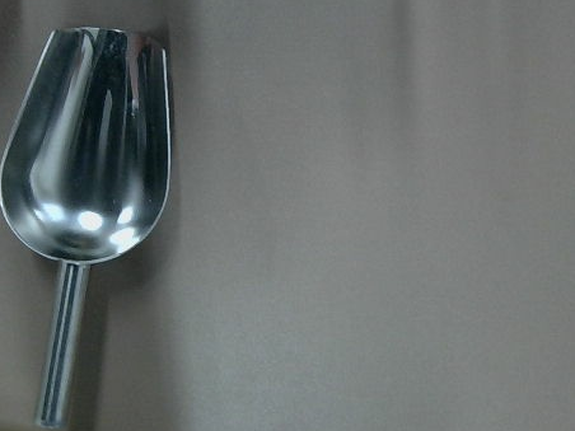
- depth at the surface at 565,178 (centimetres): 39.1
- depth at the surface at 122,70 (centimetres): 35.4
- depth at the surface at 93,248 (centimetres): 33.3
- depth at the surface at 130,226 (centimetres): 33.8
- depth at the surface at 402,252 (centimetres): 38.9
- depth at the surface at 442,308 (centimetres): 39.3
